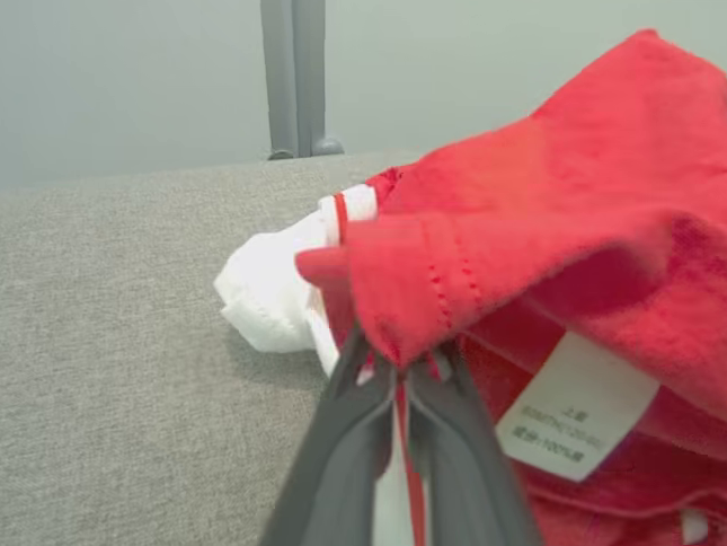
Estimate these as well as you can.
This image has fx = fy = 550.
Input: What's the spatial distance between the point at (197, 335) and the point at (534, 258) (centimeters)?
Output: Approximately 15.9 cm
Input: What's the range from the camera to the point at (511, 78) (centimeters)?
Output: Approximately 72.5 cm
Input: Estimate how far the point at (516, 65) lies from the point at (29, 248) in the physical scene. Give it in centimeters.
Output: Approximately 63.5 cm
